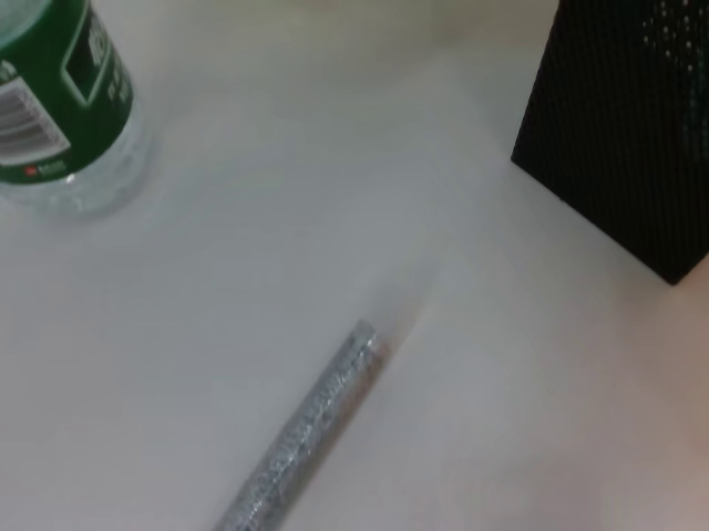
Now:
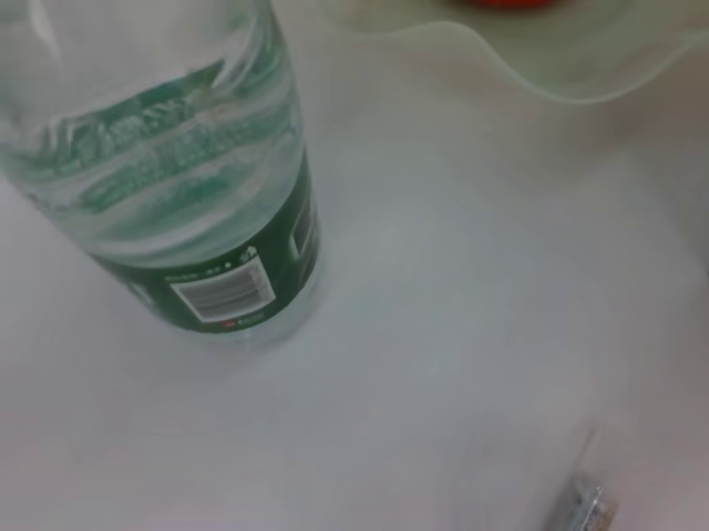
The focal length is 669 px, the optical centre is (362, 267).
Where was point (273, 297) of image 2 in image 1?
[66, 143]
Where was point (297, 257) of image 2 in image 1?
[84, 103]
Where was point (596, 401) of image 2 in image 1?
[391, 266]
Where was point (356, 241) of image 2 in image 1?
[190, 131]
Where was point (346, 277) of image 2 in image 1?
[176, 161]
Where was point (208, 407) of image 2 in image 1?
[34, 268]
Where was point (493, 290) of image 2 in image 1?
[311, 173]
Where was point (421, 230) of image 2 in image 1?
[252, 122]
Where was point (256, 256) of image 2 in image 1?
[18, 77]
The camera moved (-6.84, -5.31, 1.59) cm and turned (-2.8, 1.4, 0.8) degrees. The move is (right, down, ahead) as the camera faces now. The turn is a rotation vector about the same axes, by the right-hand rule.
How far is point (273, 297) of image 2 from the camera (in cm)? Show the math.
Same point in image 1: (66, 143)
Lens distortion: small
Without the rotation = (66, 143) rotated by (2.8, -1.4, -0.8) degrees = (41, 112)
Shift in x = 41 - 273 = -232 px
Pixels from centre = 41 - 362 = -321 px
Depth = (focal length * move right - pixels from centre * move ahead) / shift = (669 * (-6.84) - (-321) * 1.59) / (-232) = (-4575.96 - (-510.39)) / (-232) = -4065.57 / (-232) = 17.5 cm
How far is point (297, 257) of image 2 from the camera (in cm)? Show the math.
Same point in image 1: (84, 103)
Lens distortion: small
Without the rotation = (84, 103) rotated by (2.8, -1.4, -0.8) degrees = (58, 70)
Shift in x = 58 - 297 = -239 px
Pixels from centre = 58 - 362 = -304 px
Depth = (focal length * move right - pixels from centre * move ahead) / shift = (669 * (-6.84) - (-304) * 1.59) / (-239) = (-4575.96 - (-483.36)) / (-239) = -4092.6 / (-239) = 17.1 cm
